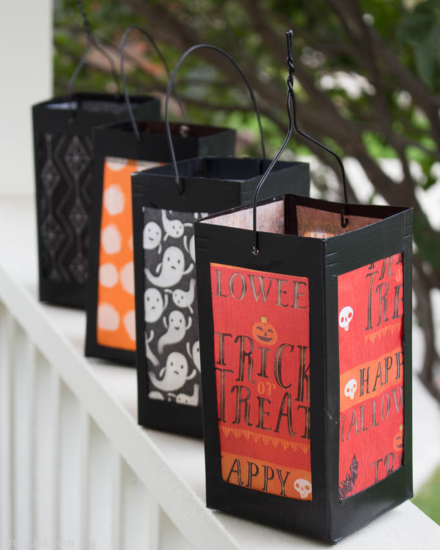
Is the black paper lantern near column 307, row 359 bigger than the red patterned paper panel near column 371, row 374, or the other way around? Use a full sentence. Of the two objects, the black paper lantern near column 307, row 359 and the red patterned paper panel near column 371, row 374, the larger is the black paper lantern.
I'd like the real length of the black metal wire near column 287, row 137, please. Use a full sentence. At full length, the black metal wire near column 287, row 137 measures close to 142 millimeters.
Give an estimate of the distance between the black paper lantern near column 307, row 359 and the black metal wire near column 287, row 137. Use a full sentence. The direct distance between the black paper lantern near column 307, row 359 and the black metal wire near column 287, row 137 works out to 136 millimeters.
